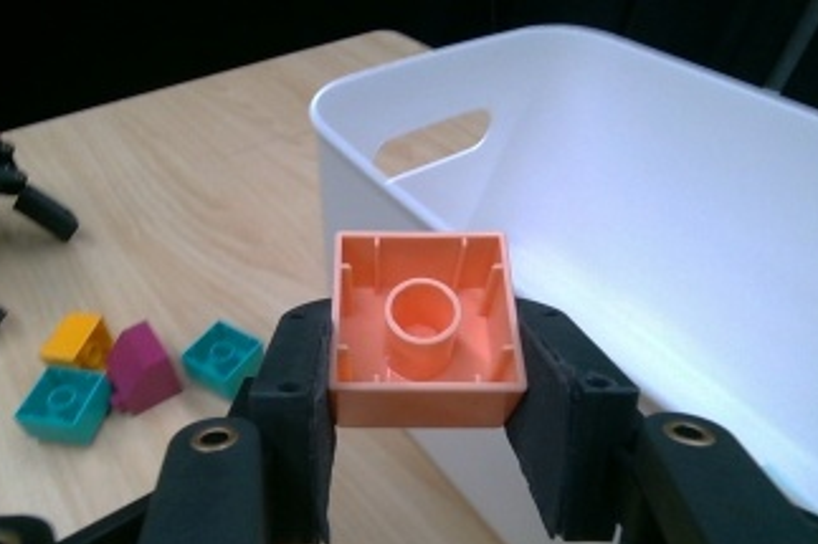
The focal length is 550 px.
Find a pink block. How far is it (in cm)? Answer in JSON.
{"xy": [140, 373], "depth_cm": 27.4}
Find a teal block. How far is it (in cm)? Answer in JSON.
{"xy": [64, 411], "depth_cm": 27.0}
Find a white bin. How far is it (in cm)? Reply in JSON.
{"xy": [697, 206], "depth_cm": 28.0}
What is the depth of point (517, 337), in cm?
9.1
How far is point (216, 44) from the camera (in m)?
1.05
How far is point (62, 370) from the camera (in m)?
0.28
